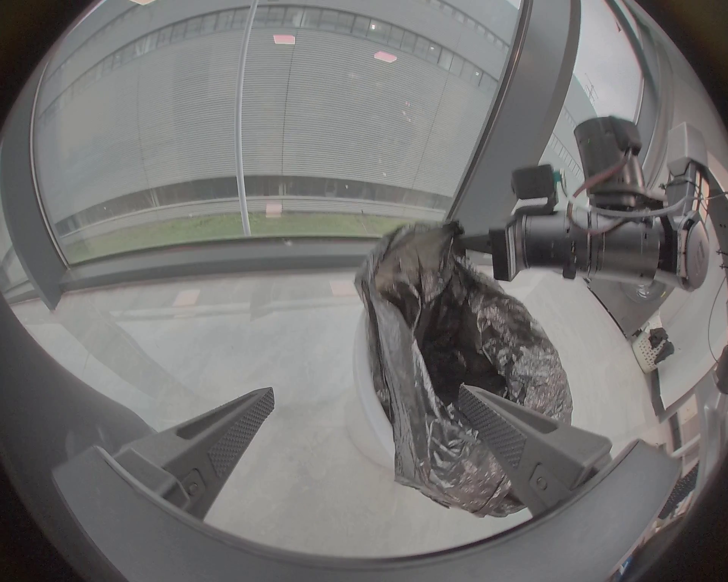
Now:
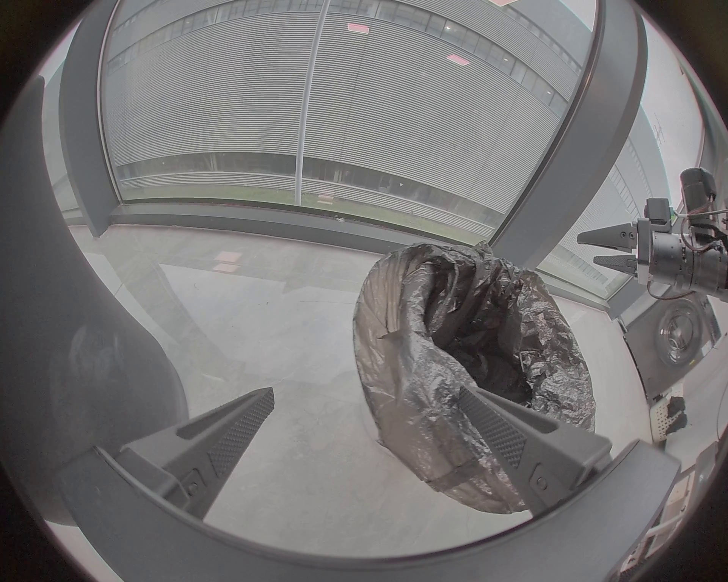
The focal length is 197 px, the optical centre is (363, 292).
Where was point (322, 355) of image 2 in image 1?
[300, 386]
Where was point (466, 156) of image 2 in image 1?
[405, 149]
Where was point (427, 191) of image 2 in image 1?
[373, 191]
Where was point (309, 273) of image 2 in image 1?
[269, 302]
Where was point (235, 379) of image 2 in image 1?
hidden
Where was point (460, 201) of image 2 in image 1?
[407, 195]
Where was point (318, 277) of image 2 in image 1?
[279, 305]
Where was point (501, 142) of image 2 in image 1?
[439, 128]
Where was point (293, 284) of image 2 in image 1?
[255, 318]
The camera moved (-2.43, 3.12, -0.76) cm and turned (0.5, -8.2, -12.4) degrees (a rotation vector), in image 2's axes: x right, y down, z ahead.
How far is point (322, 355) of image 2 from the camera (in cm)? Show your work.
Same point in image 1: (300, 386)
Lens distortion: too large to triangulate
Depth by eye ≈ 32.8 cm
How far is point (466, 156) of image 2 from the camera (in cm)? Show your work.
Same point in image 1: (405, 149)
Lens distortion: too large to triangulate
Depth by eye ≈ 40.9 cm
